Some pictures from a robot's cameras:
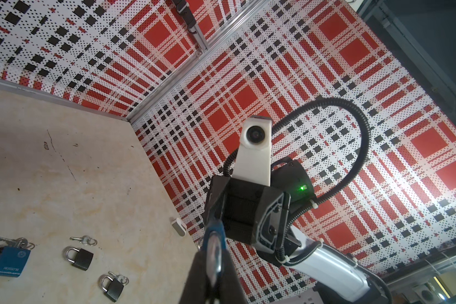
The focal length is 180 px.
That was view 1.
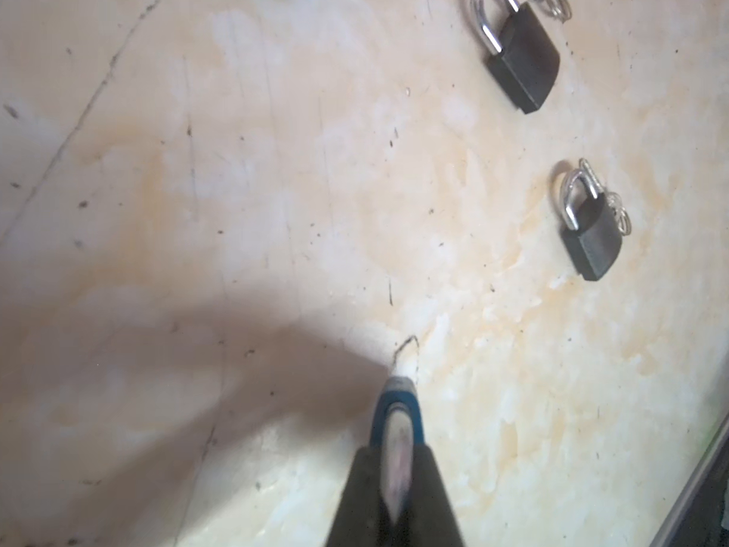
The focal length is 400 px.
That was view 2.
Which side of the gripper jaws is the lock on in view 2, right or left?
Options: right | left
right
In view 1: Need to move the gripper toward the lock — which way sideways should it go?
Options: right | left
left
